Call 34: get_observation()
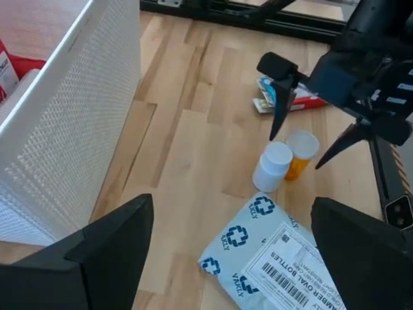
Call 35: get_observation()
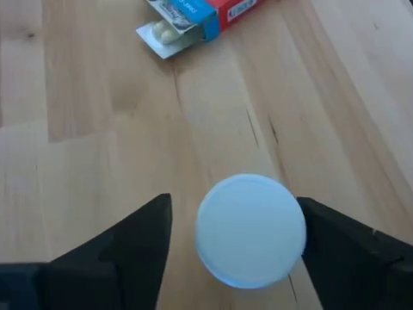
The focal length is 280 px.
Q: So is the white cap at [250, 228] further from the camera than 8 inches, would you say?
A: No
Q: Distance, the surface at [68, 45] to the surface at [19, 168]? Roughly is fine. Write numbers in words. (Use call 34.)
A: Four inches
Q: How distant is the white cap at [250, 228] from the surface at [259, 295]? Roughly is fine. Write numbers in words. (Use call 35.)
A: Three inches
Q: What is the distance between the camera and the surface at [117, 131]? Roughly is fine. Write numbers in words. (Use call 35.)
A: Eight inches
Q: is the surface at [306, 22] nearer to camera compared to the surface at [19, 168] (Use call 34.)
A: No
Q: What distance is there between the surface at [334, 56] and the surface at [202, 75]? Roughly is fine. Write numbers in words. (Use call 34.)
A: Thirteen inches
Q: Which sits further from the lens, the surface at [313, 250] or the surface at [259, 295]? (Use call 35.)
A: The surface at [259, 295]
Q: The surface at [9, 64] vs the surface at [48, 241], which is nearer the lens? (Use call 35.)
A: The surface at [48, 241]
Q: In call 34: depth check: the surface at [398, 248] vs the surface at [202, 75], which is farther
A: The surface at [202, 75]
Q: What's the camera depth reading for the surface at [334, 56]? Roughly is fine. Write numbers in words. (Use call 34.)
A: Eleven inches
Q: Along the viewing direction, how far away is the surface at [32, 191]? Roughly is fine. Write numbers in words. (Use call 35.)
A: Seven inches
